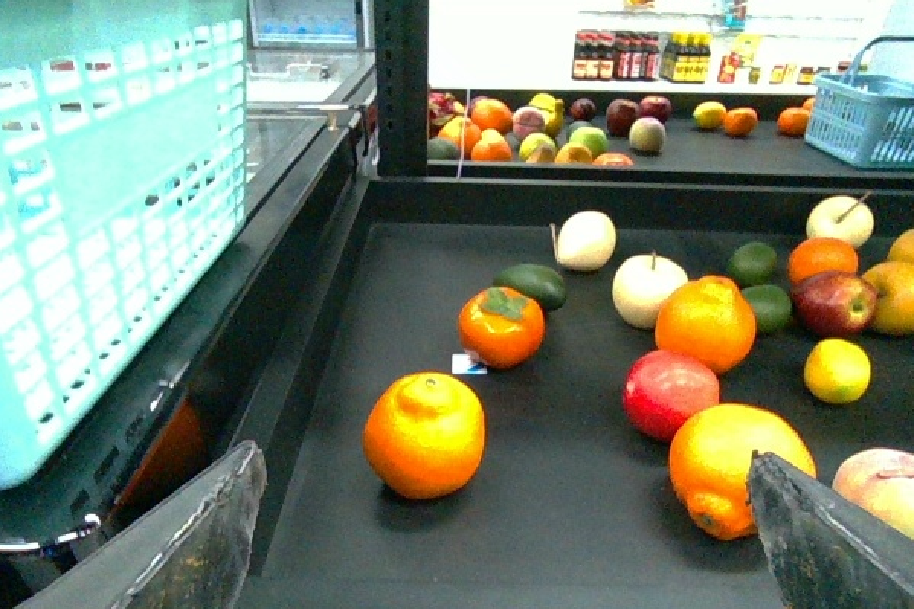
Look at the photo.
Question: The pale turquoise plastic basket at (104, 95) closer than 0.4 meters to the fingertips? Reply YES or NO.
Answer: YES

